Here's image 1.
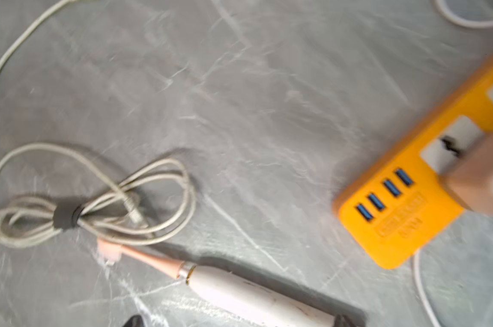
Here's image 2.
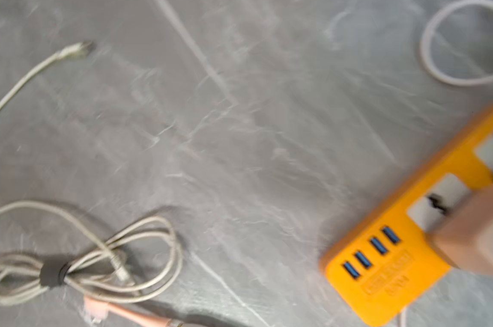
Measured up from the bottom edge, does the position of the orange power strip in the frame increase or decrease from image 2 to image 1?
increase
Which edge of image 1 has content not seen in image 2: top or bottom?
bottom
